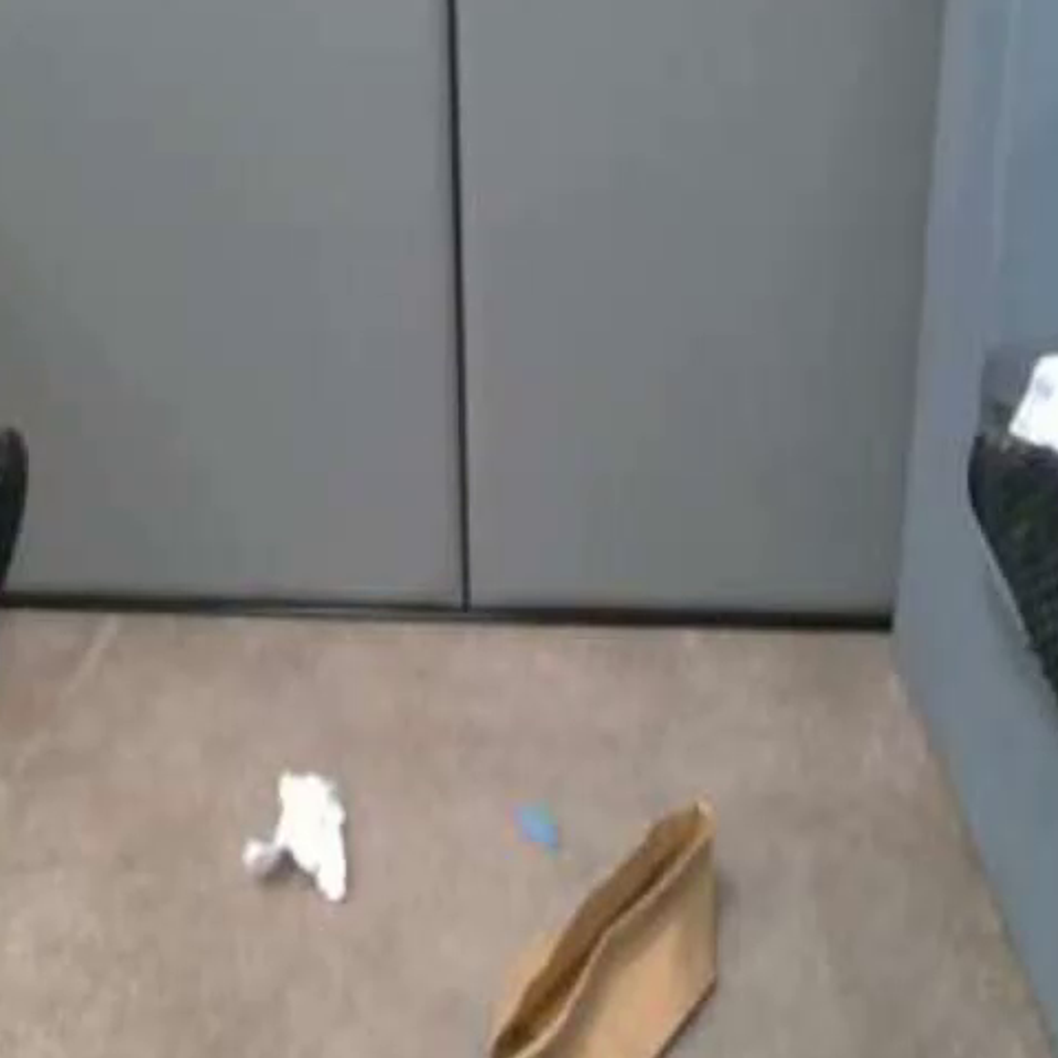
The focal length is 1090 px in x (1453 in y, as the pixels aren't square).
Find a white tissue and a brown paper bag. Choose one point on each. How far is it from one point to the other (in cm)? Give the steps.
White tissue: at (307, 836), depth ≈ 84.9 cm
Brown paper bag: at (600, 997), depth ≈ 70.0 cm
Offset in the image plane ≈ 20.7 cm
Depth offset = 84.9 − 70.0 = 14.9 cm
Straight-line distance = √(offset in the image plane² + depth offset²) = √(20.7² + 14.9²) = 25.5 cm
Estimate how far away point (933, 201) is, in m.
0.864
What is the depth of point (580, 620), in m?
1.106
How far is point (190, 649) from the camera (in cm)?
109.4
